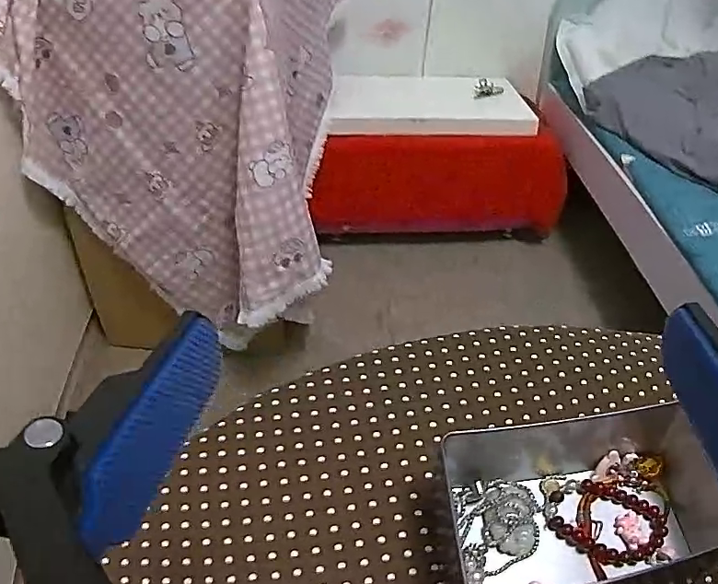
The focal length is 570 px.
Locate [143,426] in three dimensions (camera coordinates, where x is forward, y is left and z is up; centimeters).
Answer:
(8.9, 3.6, -2.4)

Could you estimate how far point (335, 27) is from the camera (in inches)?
58.29

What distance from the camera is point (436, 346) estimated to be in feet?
1.316

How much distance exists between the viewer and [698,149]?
1080 millimetres

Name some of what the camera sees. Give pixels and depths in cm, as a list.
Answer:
- dotted table (299,506): 30.9 cm

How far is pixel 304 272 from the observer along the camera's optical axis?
999 mm

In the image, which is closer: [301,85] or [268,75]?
[268,75]

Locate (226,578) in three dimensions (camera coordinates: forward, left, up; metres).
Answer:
(0.273, 0.074, -0.157)

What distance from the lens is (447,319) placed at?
1398mm

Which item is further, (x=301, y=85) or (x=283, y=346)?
(x=283, y=346)

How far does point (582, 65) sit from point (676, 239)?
0.657m

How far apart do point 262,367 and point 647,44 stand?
4.699 ft

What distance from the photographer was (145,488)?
0.287ft

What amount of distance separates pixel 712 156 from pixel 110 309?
1.385 meters

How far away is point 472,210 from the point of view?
4.935ft

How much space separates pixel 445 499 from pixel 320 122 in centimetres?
118.4

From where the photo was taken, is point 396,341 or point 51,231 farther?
point 396,341

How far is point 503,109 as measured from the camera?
1.427m
